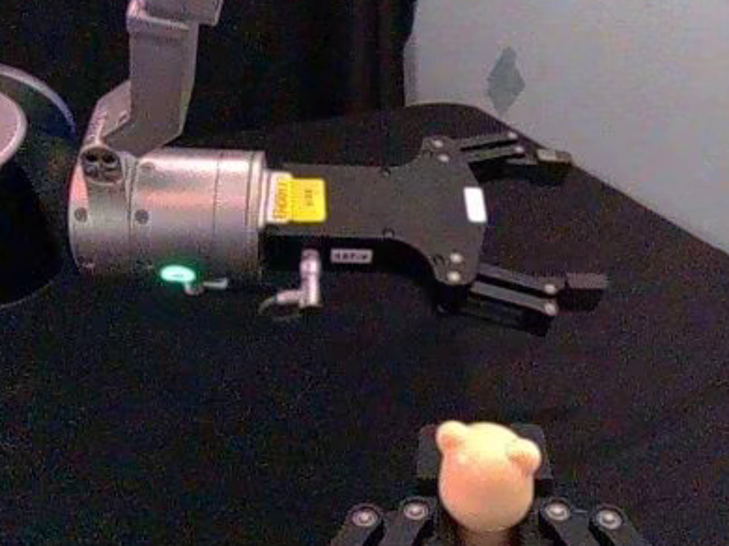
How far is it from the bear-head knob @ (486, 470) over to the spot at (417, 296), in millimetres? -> roughly 368 mm
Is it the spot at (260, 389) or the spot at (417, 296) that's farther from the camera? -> the spot at (417, 296)
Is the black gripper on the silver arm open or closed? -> It's open.
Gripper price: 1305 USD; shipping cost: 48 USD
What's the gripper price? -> 1305 USD
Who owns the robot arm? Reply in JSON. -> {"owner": null, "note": "can't tell from the photo"}
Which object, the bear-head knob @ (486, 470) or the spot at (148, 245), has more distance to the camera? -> the spot at (148, 245)
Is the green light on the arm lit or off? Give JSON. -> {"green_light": "lit"}
